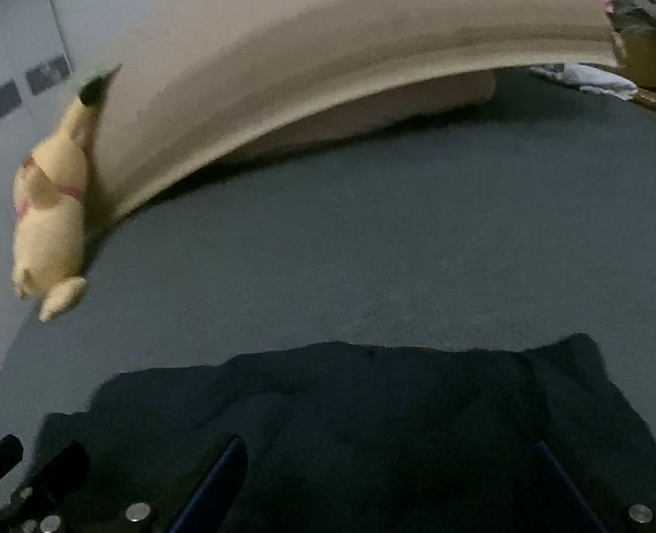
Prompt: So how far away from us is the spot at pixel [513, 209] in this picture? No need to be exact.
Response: 30 centimeters

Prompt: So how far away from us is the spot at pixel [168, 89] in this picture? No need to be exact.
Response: 48 centimeters

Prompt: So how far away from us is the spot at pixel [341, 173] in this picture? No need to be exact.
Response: 44 centimeters

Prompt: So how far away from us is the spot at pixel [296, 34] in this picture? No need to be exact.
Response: 42 centimeters

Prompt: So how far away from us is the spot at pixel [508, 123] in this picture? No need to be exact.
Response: 46 centimeters

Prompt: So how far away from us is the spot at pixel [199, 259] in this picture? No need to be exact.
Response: 38 centimeters

